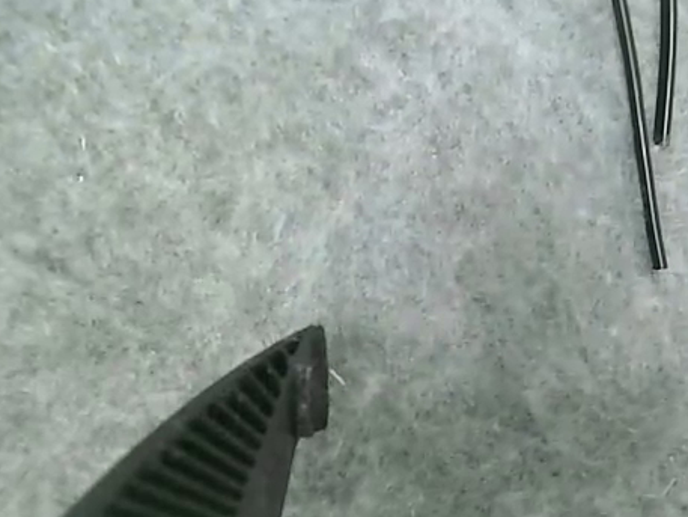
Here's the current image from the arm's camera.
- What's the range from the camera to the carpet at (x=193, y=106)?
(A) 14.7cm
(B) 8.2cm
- (A) 14.7cm
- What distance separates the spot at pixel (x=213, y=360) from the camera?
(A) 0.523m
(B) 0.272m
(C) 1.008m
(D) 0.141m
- (D) 0.141m
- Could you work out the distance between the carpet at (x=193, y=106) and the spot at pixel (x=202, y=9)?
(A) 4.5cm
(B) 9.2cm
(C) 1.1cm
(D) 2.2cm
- (D) 2.2cm
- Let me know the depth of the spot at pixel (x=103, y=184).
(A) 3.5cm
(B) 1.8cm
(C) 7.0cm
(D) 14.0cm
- (D) 14.0cm
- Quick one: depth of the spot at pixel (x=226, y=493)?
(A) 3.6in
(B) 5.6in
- (A) 3.6in
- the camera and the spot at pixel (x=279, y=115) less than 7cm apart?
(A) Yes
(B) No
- (B) No
